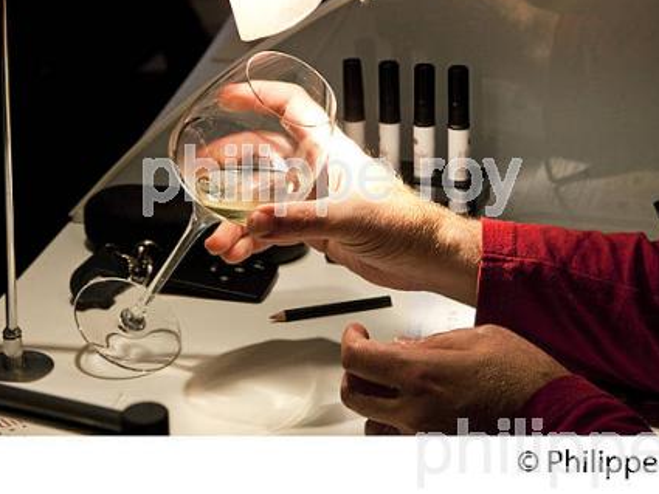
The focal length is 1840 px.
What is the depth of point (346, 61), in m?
1.43
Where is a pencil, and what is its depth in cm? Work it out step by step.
Position in the image: (332, 308)
Edge pixels: (270, 318), (391, 301)
Size in pixels = sqrt((391 - 270)**2 + (318 - 301)**2) = 122 px
Physical size ~ 8.7 cm
Distance = focal length * physical size / size in pixels = 1840 * 8.7 / 122 = 131.2 cm
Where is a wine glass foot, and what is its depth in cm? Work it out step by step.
Position in the image: (121, 335)
Edge pixels: (78, 295), (177, 356)
Size in pixels = sqrt((177 - 78)**2 + (356 - 295)**2) = 116 px
Physical size ~ 8.0 cm
Distance = focal length * physical size / size in pixels = 1840 * 8.0 / 116 = 126.9 cm
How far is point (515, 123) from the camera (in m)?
1.43
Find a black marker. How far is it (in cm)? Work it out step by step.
Position in the image: (458, 129)
Edge pixels: (458, 211), (459, 65)
Size in pixels = sqrt((459 - 458)**2 + (211 - 65)**2) = 146 px
Physical size ~ 11.2 cm
Distance = focal length * physical size / size in pixels = 1840 * 11.2 / 146 = 141.2 cm
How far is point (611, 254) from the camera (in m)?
1.25
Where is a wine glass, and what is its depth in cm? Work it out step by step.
Position in the image: (220, 185)
Edge pixels: (103, 355), (304, 64)
Size in pixels = sqrt((304 - 103)**2 + (355 - 64)**2) = 354 px
Physical size ~ 22.8 cm
Distance = focal length * physical size / size in pixels = 1840 * 22.8 / 354 = 118.5 cm
